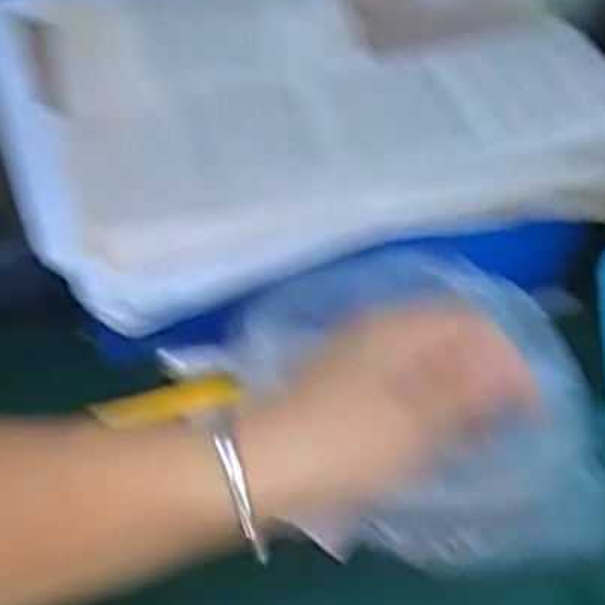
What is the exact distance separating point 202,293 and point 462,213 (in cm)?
13.1

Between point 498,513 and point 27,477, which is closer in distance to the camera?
point 27,477

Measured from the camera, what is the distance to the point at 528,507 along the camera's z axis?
1.427 feet

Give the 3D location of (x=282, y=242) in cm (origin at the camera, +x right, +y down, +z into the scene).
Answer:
(-0.8, -2.6, 41.5)

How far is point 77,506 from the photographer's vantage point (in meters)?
0.334

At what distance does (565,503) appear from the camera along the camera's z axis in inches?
17.19

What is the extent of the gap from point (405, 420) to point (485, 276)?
16.3cm

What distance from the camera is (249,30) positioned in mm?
531

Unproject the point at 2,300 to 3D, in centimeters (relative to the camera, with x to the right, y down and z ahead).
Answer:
(-15.6, 0.0, 50.3)

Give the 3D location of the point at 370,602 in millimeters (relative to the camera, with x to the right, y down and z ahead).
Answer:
(32, 141, 425)

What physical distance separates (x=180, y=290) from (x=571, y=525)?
0.711 feet

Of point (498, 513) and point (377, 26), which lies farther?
point (377, 26)

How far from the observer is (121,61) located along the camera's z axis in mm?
524

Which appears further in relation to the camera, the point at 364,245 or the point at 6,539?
the point at 364,245

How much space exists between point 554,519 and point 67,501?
0.760 feet

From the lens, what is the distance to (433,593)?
0.427 meters

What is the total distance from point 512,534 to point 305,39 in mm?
284

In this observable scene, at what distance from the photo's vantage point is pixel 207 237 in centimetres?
42.0

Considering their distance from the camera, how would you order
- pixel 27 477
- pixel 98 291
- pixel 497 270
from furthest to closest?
1. pixel 497 270
2. pixel 98 291
3. pixel 27 477

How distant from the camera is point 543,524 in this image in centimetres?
43.3

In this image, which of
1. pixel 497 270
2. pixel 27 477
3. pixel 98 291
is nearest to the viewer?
pixel 27 477

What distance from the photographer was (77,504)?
33.4cm

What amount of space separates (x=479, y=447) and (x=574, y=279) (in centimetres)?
14.4
